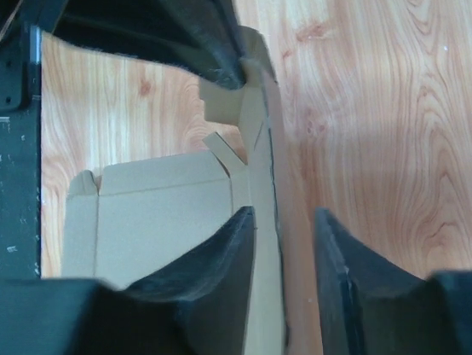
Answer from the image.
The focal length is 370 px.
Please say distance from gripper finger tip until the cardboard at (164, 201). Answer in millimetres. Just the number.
213
